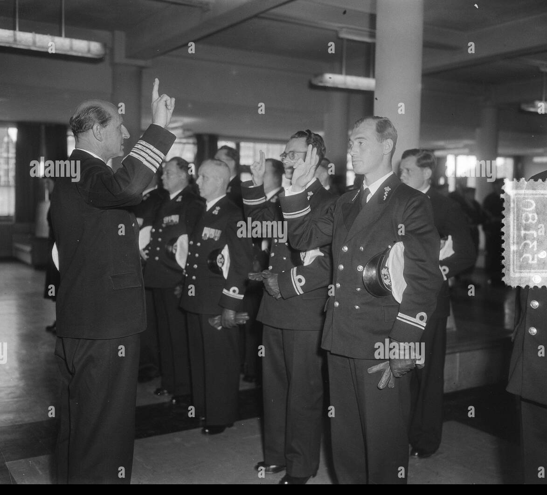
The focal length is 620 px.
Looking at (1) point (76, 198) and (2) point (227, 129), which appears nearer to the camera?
(1) point (76, 198)

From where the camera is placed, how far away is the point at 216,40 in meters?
8.49

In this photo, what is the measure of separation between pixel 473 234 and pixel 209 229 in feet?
9.15

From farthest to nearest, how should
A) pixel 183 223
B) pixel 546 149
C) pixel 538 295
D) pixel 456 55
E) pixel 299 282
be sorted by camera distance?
1. pixel 546 149
2. pixel 456 55
3. pixel 183 223
4. pixel 299 282
5. pixel 538 295

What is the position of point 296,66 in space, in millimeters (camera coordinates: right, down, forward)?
(359, -2846, 9771)

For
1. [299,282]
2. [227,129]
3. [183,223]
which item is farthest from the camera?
[227,129]

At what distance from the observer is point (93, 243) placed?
2229 millimetres

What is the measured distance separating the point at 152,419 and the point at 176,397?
356 millimetres

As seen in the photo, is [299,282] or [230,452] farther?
[230,452]

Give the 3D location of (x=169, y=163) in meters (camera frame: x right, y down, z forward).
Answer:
(-0.71, -0.57, 4.18)

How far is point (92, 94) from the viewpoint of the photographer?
349 inches

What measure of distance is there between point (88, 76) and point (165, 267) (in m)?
5.24

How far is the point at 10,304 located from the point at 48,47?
3336 mm

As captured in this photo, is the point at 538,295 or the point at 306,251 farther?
the point at 306,251

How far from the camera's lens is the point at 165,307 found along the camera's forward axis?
167 inches

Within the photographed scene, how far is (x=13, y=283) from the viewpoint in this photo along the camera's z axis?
9718mm

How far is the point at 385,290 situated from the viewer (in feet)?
7.25

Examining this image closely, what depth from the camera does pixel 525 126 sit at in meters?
13.7

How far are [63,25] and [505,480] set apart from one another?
609 cm

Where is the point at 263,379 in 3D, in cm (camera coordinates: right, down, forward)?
(-5, 61, 286)

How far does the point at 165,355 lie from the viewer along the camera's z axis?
14.0 feet

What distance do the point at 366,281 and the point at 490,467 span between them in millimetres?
1486

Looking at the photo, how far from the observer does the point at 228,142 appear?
52.2 feet
